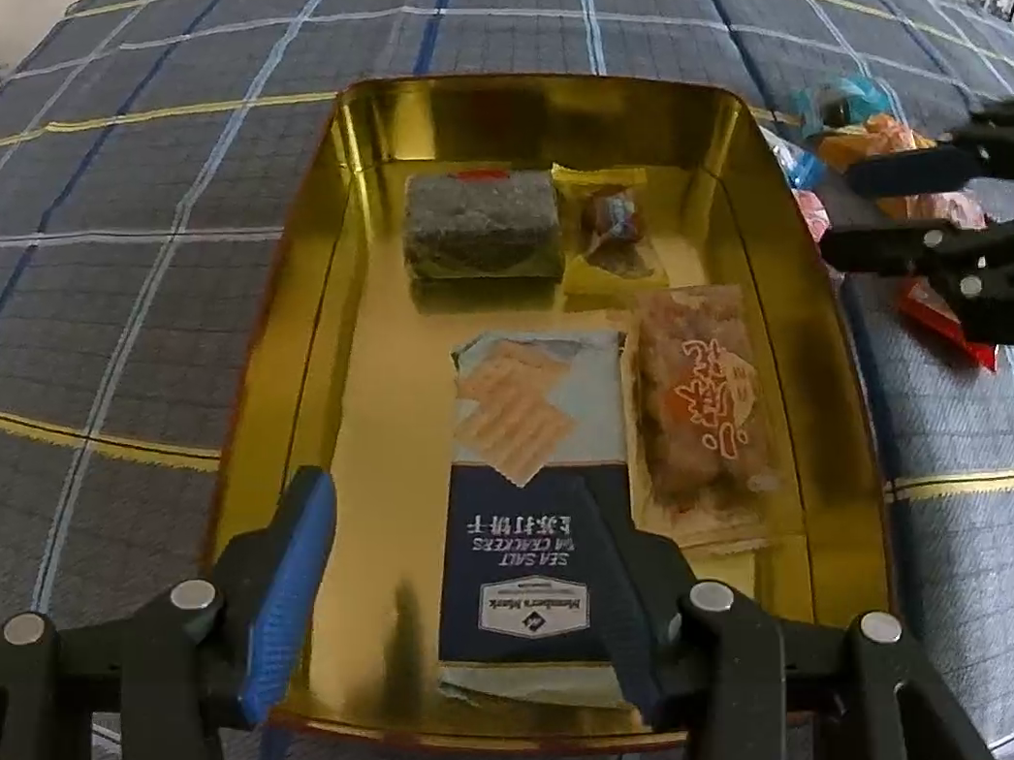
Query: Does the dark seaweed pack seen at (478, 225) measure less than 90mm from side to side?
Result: yes
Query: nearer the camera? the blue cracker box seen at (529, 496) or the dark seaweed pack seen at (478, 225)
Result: blue cracker box
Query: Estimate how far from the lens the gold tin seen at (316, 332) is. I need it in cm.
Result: 21.4
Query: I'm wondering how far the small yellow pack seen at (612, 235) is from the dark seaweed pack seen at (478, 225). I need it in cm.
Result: 5.0
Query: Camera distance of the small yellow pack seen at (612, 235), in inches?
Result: 8.4
